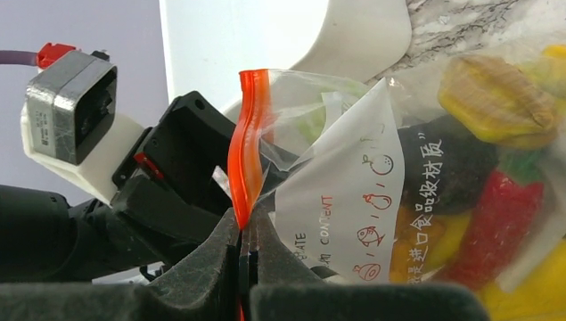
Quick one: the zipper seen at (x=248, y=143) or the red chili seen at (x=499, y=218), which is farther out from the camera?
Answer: the red chili
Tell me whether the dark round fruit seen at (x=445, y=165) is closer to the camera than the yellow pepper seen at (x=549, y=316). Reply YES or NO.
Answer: YES
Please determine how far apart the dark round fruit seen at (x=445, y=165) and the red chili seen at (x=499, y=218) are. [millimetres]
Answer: 54 mm
